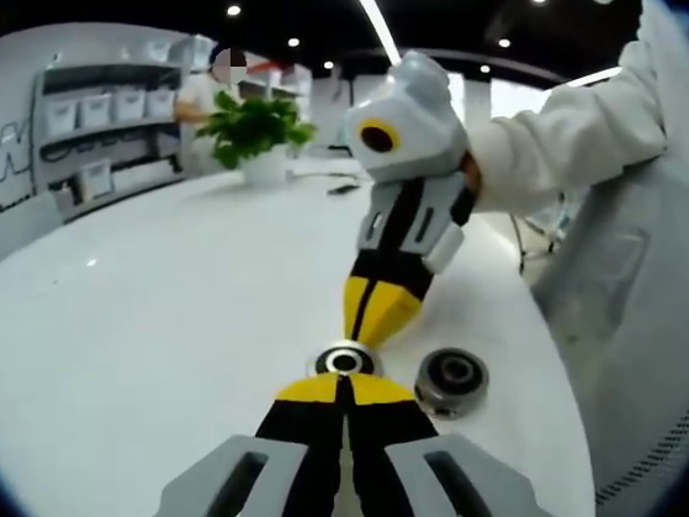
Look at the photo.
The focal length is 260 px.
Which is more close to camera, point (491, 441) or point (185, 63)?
Point (491, 441)
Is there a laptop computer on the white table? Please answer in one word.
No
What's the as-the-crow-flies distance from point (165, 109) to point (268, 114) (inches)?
Approximately 71.9 in
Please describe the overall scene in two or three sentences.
A robotic gripper with yellow tips faces another similar gripper over a large white table, with two round metallic parts lying near them. A leafy plant in a white pot stands farther back on the table, and a person is standing behind it. Shelves holding white bins line the wall on the left.
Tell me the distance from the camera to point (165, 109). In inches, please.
Approximately 61.8 in
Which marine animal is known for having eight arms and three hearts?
The octopus
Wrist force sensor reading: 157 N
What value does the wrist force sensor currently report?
157 N
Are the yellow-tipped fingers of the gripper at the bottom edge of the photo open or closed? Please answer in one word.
Closed
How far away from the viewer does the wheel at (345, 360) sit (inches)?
Approximately 5.3 in
